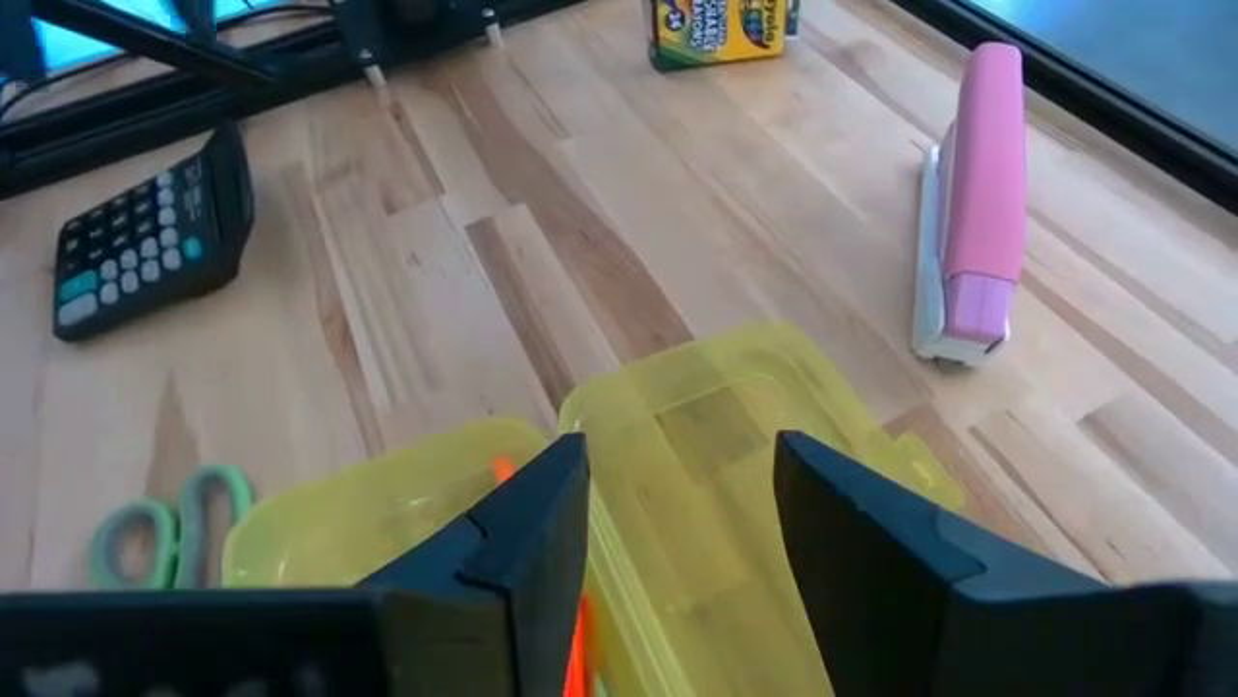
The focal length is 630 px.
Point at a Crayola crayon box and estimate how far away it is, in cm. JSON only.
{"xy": [707, 31], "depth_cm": 48.0}
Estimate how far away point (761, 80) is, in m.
0.49
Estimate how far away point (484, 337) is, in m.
0.37
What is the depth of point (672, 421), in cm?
32.6
